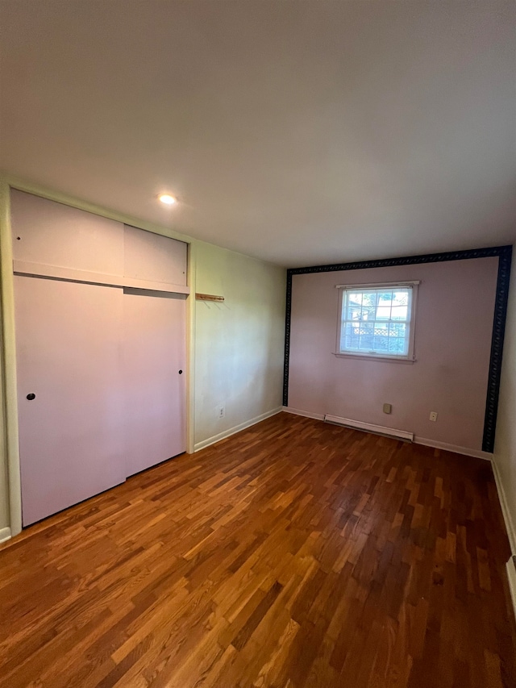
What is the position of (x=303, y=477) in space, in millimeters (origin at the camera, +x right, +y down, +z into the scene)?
(451, 1325, 2748)

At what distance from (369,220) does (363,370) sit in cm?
224

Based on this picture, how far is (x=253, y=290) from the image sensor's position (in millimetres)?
3920

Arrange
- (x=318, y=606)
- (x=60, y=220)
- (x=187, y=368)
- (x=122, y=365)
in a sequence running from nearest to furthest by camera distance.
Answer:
1. (x=318, y=606)
2. (x=60, y=220)
3. (x=122, y=365)
4. (x=187, y=368)

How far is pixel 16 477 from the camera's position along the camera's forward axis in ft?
6.24

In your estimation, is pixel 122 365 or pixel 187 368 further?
pixel 187 368

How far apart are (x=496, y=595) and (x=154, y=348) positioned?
3.00 metres

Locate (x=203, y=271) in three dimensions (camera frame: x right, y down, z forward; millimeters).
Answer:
(-619, -826, 3158)

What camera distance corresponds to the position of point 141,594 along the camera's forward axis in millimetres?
1525

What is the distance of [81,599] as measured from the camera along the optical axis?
149 cm

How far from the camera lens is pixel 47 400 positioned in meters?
2.03

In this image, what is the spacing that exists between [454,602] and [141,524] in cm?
202

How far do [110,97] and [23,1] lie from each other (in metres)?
0.35

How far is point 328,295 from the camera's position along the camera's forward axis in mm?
4277

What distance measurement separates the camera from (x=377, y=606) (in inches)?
59.0

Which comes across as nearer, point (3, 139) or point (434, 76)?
point (434, 76)

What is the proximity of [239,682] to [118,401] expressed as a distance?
6.46ft

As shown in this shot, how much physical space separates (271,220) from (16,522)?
9.77 feet

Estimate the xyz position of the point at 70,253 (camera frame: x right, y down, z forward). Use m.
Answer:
(-1.42, -0.69, 2.11)

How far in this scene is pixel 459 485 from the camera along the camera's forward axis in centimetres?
265

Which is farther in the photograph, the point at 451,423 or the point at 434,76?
the point at 451,423

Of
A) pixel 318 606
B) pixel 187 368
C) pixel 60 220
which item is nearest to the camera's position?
pixel 318 606

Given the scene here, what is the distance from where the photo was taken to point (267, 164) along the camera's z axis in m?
1.58
